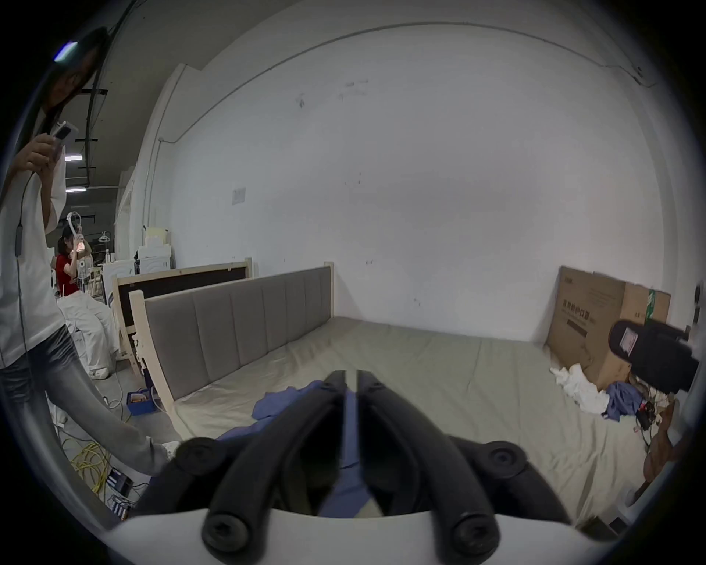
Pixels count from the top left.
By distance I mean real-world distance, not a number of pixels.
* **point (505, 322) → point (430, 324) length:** 1.6 feet
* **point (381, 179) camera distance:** 4.1 feet
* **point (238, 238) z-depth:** 6.0 feet
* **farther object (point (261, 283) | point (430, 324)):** point (430, 324)
